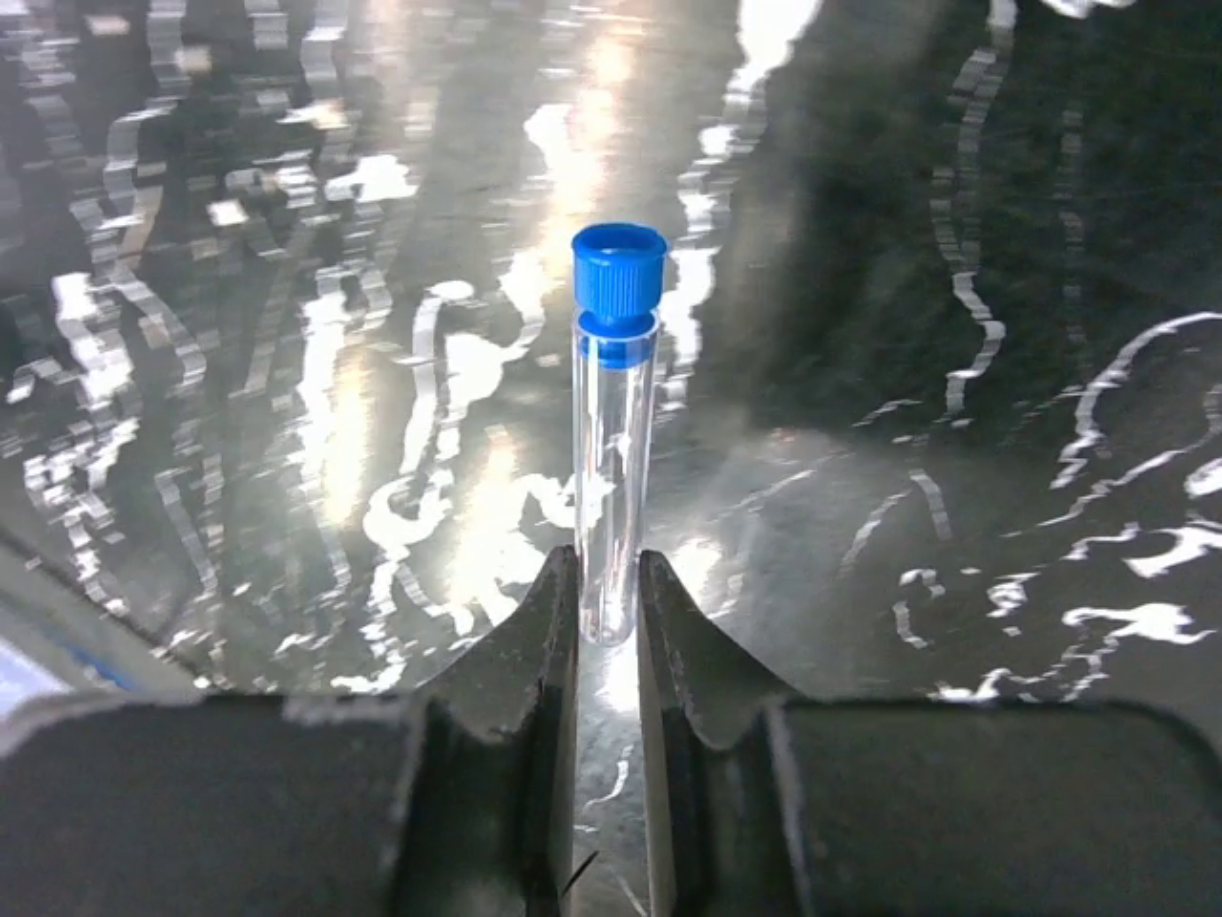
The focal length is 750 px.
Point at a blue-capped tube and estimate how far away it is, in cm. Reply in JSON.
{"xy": [617, 256], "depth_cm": 9.8}
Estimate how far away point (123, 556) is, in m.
0.336
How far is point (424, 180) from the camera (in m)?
0.167
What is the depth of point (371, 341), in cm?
19.9
